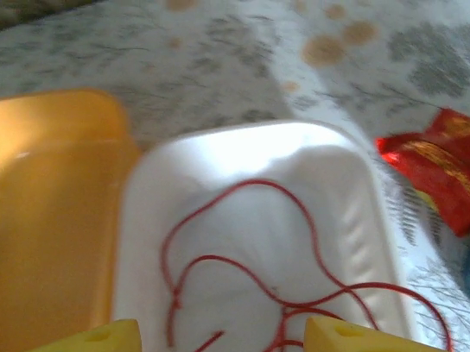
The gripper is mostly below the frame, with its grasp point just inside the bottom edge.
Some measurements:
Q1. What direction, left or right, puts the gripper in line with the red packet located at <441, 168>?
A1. right

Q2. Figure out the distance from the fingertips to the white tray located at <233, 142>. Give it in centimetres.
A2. 16.9 cm

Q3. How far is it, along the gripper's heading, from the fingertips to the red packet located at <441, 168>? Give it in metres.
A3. 0.149 m

